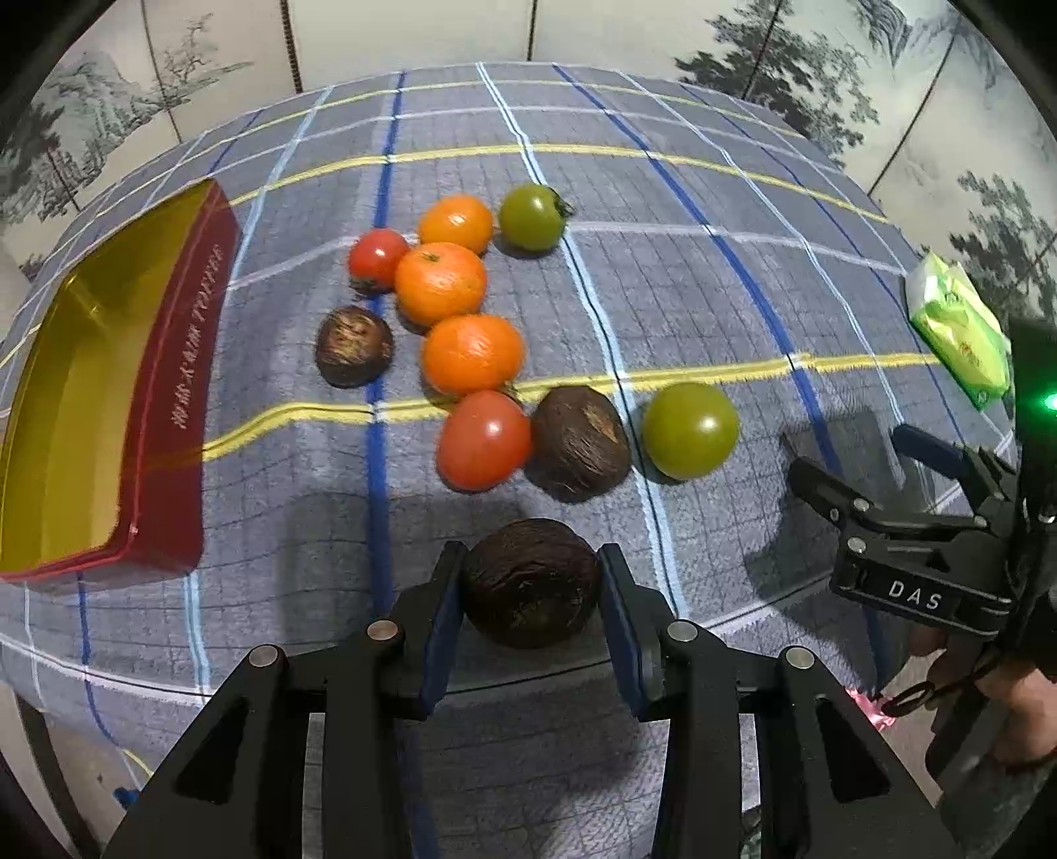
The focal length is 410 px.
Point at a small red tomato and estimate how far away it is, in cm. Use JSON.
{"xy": [486, 437], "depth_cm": 12.5}
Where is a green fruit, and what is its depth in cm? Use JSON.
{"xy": [692, 421], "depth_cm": 13.0}
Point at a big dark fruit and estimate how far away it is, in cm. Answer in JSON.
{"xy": [530, 579], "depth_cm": 9.9}
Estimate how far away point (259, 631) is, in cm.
11.4
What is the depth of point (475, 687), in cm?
11.7
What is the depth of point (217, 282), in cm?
16.6
